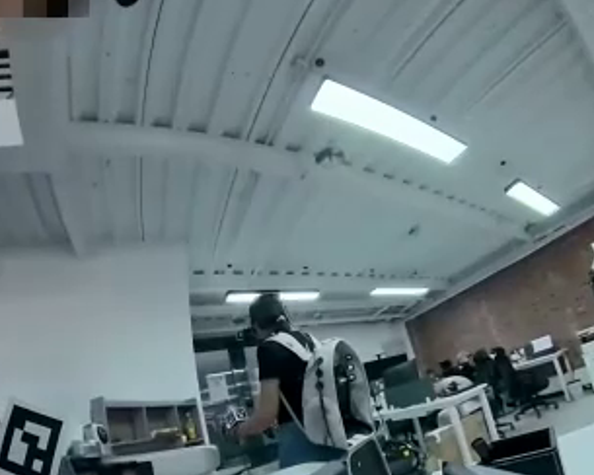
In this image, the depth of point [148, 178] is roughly 2.45 m.
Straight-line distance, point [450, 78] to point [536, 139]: 1.36 m.
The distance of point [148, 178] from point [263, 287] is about 2.07 m.
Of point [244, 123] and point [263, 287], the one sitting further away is point [263, 287].
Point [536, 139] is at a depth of 2.42 m.
